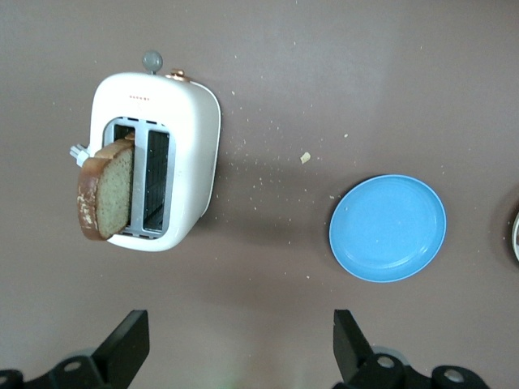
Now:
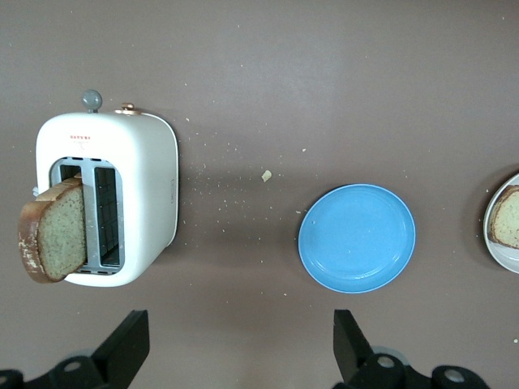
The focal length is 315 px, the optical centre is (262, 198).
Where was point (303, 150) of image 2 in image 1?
[345, 135]
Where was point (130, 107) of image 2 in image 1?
[180, 73]
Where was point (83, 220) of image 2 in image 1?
[131, 182]
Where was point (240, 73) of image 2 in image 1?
[292, 51]
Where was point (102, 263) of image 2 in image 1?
[144, 227]
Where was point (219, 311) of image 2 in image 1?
[241, 287]
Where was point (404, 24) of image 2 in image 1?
[465, 16]
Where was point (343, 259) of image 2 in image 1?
[370, 248]
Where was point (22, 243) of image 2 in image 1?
[81, 197]
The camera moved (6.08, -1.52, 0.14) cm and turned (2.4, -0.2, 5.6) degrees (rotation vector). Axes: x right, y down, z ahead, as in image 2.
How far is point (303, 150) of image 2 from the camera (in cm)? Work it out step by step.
Same point in image 1: (345, 135)
Lens distortion: small
Without the rotation = (345, 135) rotated by (-2.4, 0.2, -5.6) degrees = (340, 141)
Parallax in x = 340 − 303 = 37 px
Pixels from centre = 340 − 262 = 78 px
Depth = (focal length × move right − pixels from centre × move ahead) / parallax = (315 × 6.08 − 78 × 0.14) / 37 = (1915.2 − 10.92) / 37 = 1904.28 / 37 = 51.5 cm
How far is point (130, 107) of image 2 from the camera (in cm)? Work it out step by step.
Same point in image 1: (180, 73)
Lens distortion: small
Without the rotation = (180, 73) rotated by (-2.4, 0.2, -5.6) degrees = (171, 96)
Parallax in x = 171 − 130 = 41 px
Pixels from centre = 171 − 262 = -91 px
Depth = (focal length × move right − pixels from centre × move ahead) / parallax = (315 × 6.08 − (-91) × 0.14) / 41 = (1915.2 − (-12.74)) / 41 = 1927.94 / 41 = 47.0 cm
